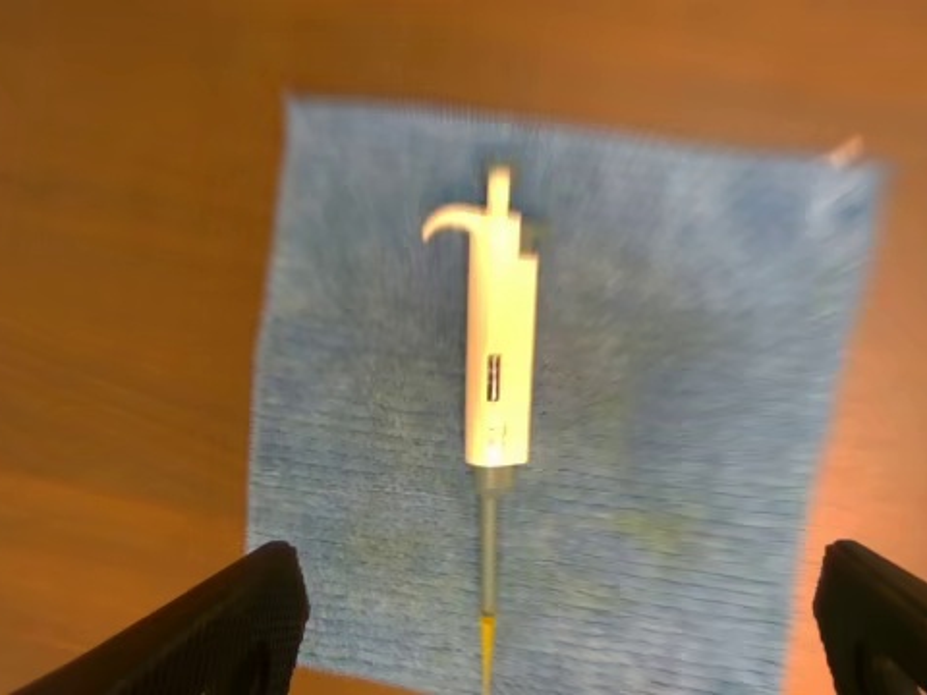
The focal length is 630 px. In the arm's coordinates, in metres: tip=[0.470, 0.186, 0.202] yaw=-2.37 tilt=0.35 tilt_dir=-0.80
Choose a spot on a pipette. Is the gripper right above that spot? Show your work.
Pipette: pixel (499, 358)
Where the gripper would land: (572, 373)
Offset right in the picture ≈ -0.033 m
Offset up in the picture ≈ 0.009 m
Picture right, in the arm's axes = (cos(yaw), sin(yaw)) = (cos(-2.37), sin(-2.37)) = (-0.717, -0.697)
Picture up, in the arm's axes = (-sin(yaw), cos(yaw)) = (0.697, -0.717)
Move = offset right × picture right + offset up × picture up = -0.033 × (-0.717, -0.697) + 0.009 × (0.697, -0.717) = (0.030, 0.017) m
New position = tip + move = (0.470, 0.186) + (0.030, 0.017) = (0.500, 0.203) m
Distance to move = √(0.030² + 0.017²) = 0.034 m
Lined up (within 0.02 m)? 0.034 ≥ 0.02, so no
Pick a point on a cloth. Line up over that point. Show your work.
Cloth: pixel (713, 387)
Where the gripper would land: (572, 373)
Offset right in the picture ≈ 0.067 m
Offset up in the picture ≈ -0.005 m
Picture right, in the arm's axes = (cos(yaw), sin(yaw)) = (cos(-2.37), sin(-2.37)) = (-0.717, -0.697)
Picture up, in the arm's axes = (-sin(yaw), cos(yaw)) = (0.697, -0.717)
Move = offset right × picture right + offset up × picture up = 0.067 × (-0.717, -0.697) + (-0.005) × (0.697, -0.717) = (-0.052, -0.043) m
New position = tip + move = (0.470, 0.186) + (-0.052, -0.043) = (0.418, 0.143) m
Distance to move = √((-0.052)² + (-0.043)²) = 0.067 m
Lined up already (within 0.02 m)? 0.067 ≥ 0.02, so no
